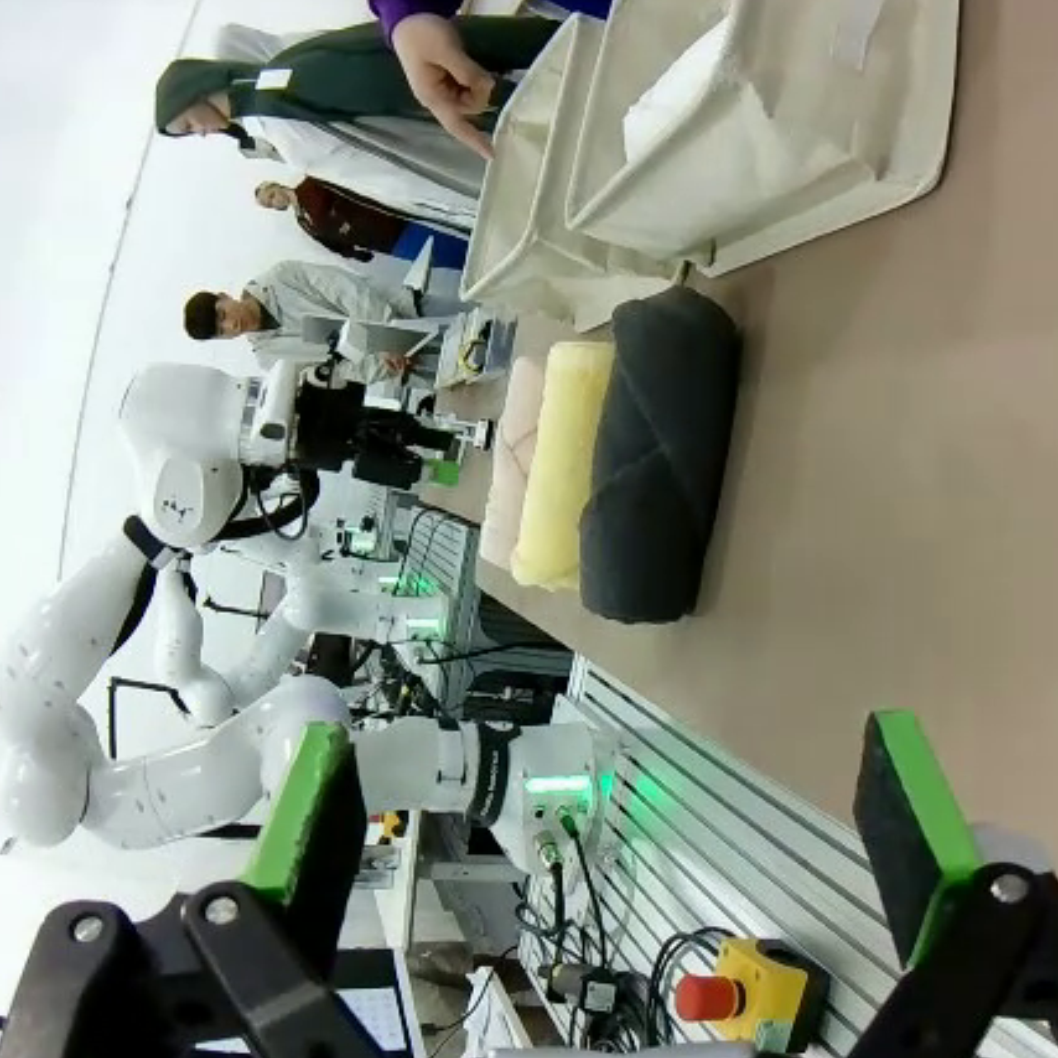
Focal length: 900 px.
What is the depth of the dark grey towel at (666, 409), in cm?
57.9
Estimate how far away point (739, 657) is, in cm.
53.6
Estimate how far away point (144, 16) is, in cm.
447.7
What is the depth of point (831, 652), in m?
0.452
